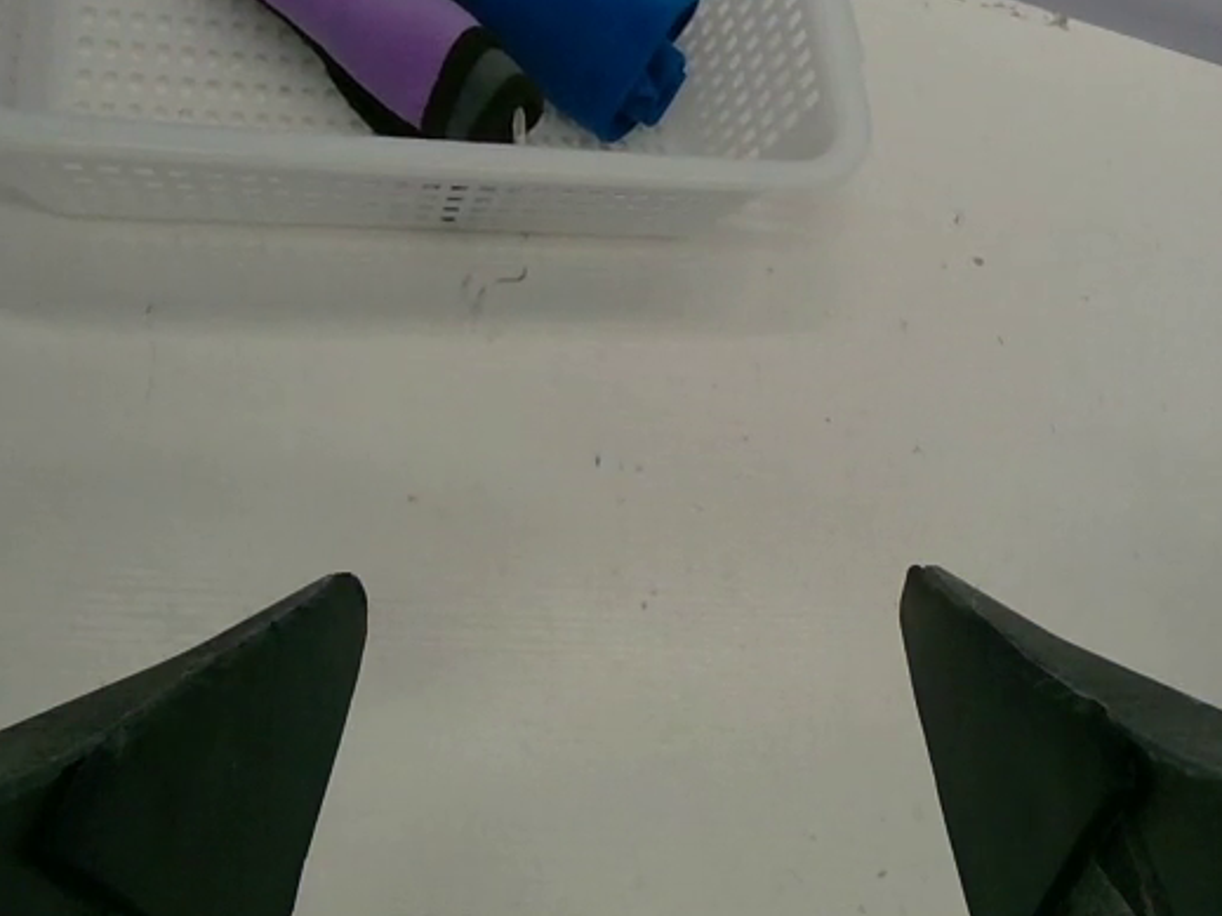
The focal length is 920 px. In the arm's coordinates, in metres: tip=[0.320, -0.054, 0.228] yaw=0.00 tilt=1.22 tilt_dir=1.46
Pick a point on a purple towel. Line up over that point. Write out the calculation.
Purple towel: at (413, 57)
Where the gripper would land: (484, 694)
Offset right in the image ≈ -0.052 m
Offset up in the image ≈ 0.238 m
Image right, in the arm's axes = (cos(yaw), sin(yaw)) = (cos(0.00), sin(0.00)) = (1.000, 0.000)
Image up, in the arm's axes = (-sin(yaw), cos(yaw)) = (0.000, 1.000)
Move = offset right × image right + offset up × image up = -0.052 × (1.000, 0.000) + 0.238 × (0.000, 1.000) = (-0.052, 0.238) m
Goal = tip + move = (0.320, -0.054) + (-0.052, 0.238) = (0.268, 0.184) m
Distance to move = √((-0.052)² + 0.238²) = 0.244 m
Lined up before the move (within 0.02 m)? 0.244 ≥ 0.02, so no
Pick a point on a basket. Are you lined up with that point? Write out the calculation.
Basket: at (102, 78)
Where the gripper would land: (484, 694)
Offset right in the image ≈ -0.172 m
Offset up in the image ≈ 0.235 m
Image right, in the arm's axes = (cos(yaw), sin(yaw)) = (cos(0.00), sin(0.00)) = (1.000, 0.000)
Image up, in the arm's axes = (-sin(yaw), cos(yaw)) = (0.000, 1.000)
Move = offset right × image right + offset up × image up = -0.172 × (1.000, 0.000) + 0.235 × (0.000, 1.000) = (-0.172, 0.235) m
Goal = tip + move = (0.320, -0.054) + (-0.172, 0.235) = (0.148, 0.181) m
Distance to move = √((-0.172)² + 0.235²) = 0.291 m
Lined up (within 0.02 m)? 0.291 ≥ 0.02, so no
